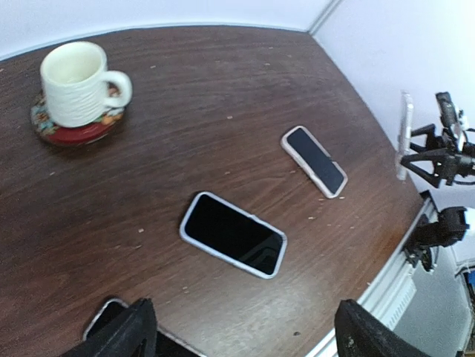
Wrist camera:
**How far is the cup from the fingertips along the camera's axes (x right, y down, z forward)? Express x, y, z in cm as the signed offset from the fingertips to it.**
-21.9, -16.2, 17.0

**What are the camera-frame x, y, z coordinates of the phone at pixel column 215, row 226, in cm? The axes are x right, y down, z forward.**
-3.9, 5.5, 33.9

